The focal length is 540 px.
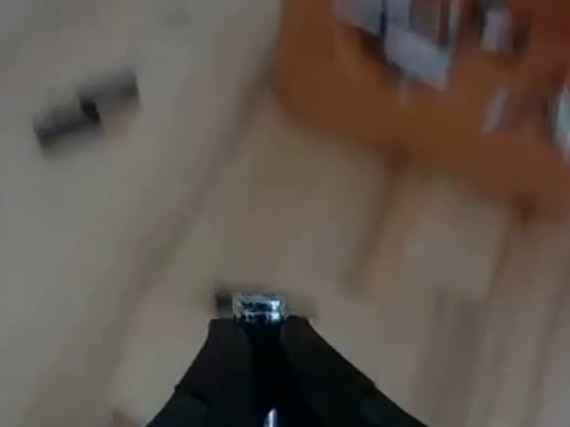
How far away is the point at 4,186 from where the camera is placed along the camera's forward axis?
223 mm

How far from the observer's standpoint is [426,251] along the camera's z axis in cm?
26.6

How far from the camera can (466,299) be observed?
0.26 metres

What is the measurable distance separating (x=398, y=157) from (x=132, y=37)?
0.496 feet

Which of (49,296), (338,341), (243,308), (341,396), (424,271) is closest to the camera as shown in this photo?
(341,396)

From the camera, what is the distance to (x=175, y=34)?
293 millimetres

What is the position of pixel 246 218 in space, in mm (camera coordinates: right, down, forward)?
(-18, 2, 248)

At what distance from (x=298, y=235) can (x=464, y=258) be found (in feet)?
0.26

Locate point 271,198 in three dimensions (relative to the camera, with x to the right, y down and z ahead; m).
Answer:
(-0.007, -0.007, 0.257)

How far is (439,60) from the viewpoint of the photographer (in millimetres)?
308

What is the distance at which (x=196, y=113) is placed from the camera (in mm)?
270

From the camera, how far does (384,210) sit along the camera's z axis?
271 millimetres

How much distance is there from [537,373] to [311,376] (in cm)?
20.7

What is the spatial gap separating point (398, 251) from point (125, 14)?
0.624 feet

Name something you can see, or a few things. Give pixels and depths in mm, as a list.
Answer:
- small silvery battery [255, 306]: 101 mm

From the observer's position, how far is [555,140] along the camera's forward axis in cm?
31.0

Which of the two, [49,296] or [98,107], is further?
[98,107]

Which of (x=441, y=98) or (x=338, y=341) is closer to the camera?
(x=338, y=341)
